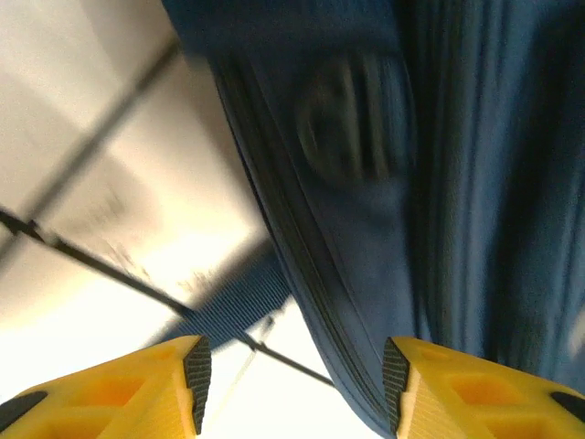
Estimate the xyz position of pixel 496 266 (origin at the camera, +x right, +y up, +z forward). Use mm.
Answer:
(88, -19, 154)

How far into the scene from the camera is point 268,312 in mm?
157

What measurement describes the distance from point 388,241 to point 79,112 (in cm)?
11.3

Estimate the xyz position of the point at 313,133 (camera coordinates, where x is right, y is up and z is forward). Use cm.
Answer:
(0.8, 3.0, 12.3)

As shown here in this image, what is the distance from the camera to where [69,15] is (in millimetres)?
93

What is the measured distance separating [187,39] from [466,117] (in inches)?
3.79

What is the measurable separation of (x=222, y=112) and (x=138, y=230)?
0.05 metres

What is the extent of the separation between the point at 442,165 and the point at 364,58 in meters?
0.05

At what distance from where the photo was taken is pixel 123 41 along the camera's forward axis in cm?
10.1

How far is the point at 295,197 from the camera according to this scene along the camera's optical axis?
0.424 ft

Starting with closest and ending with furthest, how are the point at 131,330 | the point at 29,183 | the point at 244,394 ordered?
the point at 29,183 < the point at 131,330 < the point at 244,394

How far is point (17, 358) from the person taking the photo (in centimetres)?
10.3

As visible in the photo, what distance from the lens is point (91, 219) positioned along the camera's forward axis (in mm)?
107

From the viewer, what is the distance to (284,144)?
0.12 m

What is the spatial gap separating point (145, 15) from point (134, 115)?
0.03 metres

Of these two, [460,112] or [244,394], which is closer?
[460,112]

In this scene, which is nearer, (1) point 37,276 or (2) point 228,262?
(1) point 37,276

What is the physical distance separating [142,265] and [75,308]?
0.074ft

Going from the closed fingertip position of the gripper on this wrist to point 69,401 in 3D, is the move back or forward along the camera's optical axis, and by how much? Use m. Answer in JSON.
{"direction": "back", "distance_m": 0.033}

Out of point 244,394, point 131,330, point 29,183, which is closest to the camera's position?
point 29,183

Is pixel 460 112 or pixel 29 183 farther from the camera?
pixel 460 112

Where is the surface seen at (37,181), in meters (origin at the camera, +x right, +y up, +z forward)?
(-0.068, 0.011, 0.097)

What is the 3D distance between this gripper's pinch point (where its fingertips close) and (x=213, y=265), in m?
0.05

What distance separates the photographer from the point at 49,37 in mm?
92

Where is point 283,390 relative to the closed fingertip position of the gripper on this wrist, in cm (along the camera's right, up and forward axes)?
(-0.5, -4.7, 8.0)

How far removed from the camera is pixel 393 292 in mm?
150

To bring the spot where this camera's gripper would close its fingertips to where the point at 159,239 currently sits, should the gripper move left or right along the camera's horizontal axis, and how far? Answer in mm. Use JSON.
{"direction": "left", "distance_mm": 45}
